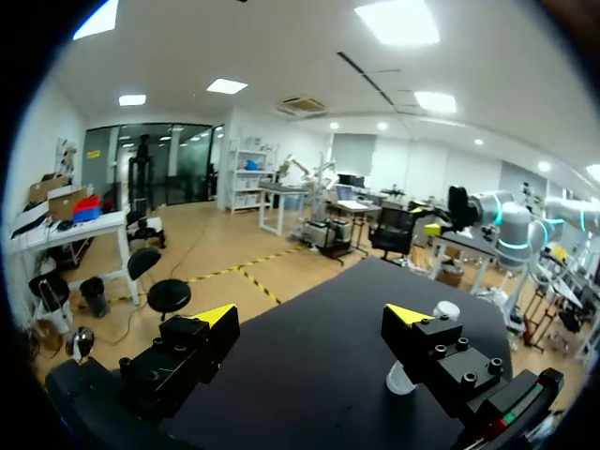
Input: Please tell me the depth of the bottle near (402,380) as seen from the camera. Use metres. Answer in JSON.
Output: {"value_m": 0.24}
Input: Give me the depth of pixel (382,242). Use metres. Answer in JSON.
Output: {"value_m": 2.07}
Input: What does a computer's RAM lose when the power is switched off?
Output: The data stored in it
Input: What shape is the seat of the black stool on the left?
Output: The stool's seat is round.
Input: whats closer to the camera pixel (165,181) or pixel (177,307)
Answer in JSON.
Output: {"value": "pixel (177,307)"}
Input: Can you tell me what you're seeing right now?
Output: I see a bright lab or workshop with robot arms, desks, chairs and shelves, and a dark table just in front of my black gripper.
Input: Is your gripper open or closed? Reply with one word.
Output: Open
